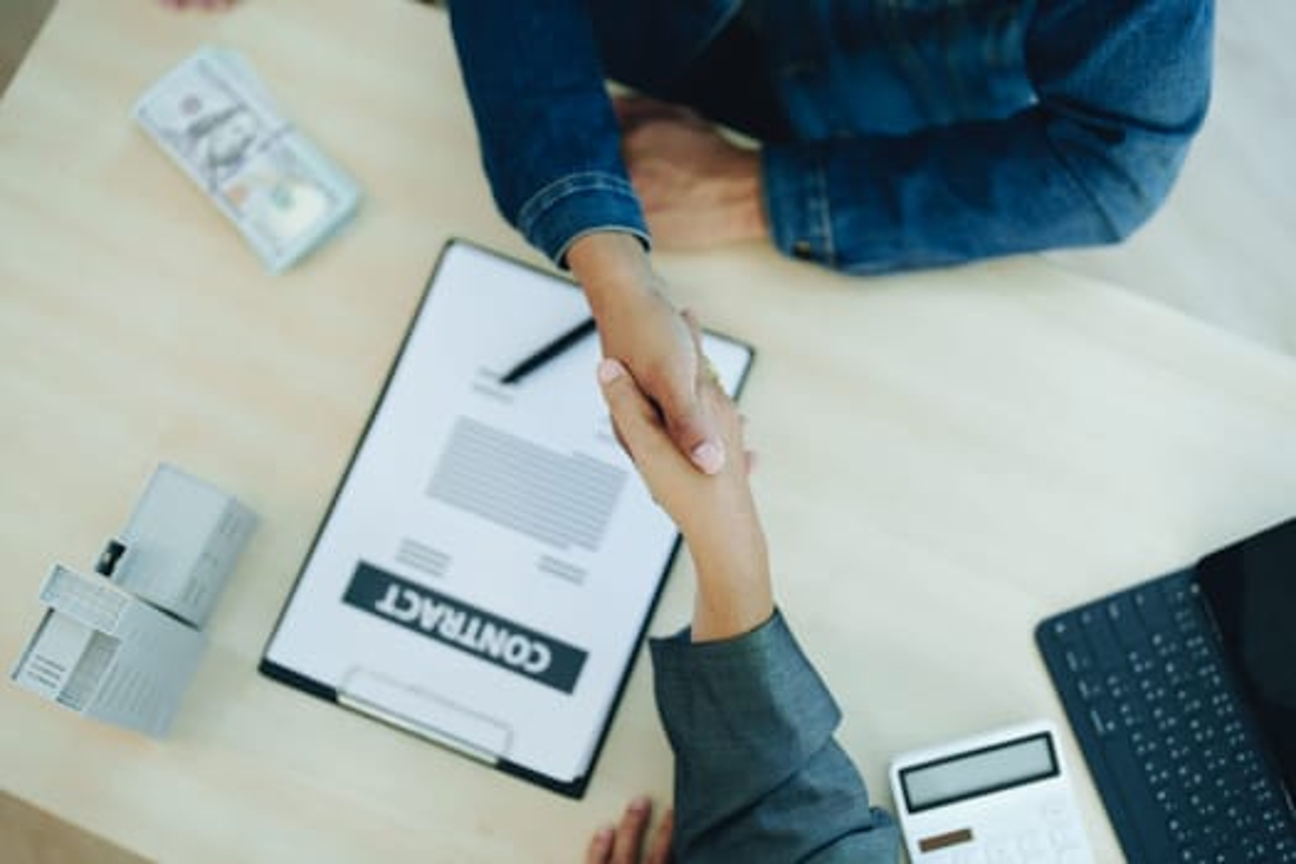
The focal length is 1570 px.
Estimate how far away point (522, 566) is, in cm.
101.6
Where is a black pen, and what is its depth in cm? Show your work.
Position in the image: (549, 351)
Edge pixels: (502, 383), (593, 322)
Size in the image = sqrt((593 - 502)^2 + (383 - 322)^2) = 110 px
Actual size: about 7.3 cm
Distance = focal length * actual size / size in the image = 1570 * 7.3 / 110 = 104.2 cm
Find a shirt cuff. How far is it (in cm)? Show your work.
Position in the image: (741, 707)
Edge pixels: (655, 677), (830, 739)
Size in the image = sqrt((830 - 655)^2 + (739 - 677)^2) = 186 px
Actual size: about 11.0 cm
Distance = focal length * actual size / size in the image = 1570 * 11.0 / 186 = 92.8 cm
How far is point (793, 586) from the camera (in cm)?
102.4
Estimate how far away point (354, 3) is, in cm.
110.4
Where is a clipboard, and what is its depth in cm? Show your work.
Position in the image: (487, 536)
Edge pixels: (457, 749), (522, 265)
Size in the image = sqrt((522 - 457)^2 + (749 - 265)^2) = 488 px
Actual size: about 31.7 cm
Distance = focal length * actual size / size in the image = 1570 * 31.7 / 488 = 102.0 cm
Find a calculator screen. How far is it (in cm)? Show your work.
Position in the image: (978, 771)
Edge pixels: (904, 791), (1052, 751)
Size in the image = sqrt((1052 - 904)^2 + (791 - 751)^2) = 153 px
Actual size: about 9.6 cm
Distance = focal length * actual size / size in the image = 1570 * 9.6 / 153 = 98.5 cm
